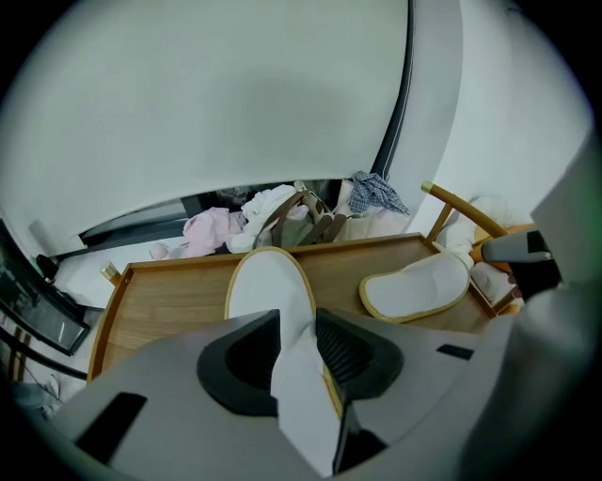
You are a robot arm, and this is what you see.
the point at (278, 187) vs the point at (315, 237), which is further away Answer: the point at (278, 187)
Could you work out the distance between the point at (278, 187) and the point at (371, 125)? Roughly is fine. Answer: around 49 centimetres
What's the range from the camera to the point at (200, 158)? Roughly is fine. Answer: around 38 centimetres
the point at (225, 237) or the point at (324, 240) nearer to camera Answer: the point at (324, 240)
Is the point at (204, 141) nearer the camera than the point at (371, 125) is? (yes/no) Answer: yes
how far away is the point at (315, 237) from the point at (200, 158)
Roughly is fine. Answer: around 47 centimetres
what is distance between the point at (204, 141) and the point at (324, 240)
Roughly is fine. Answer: around 50 centimetres
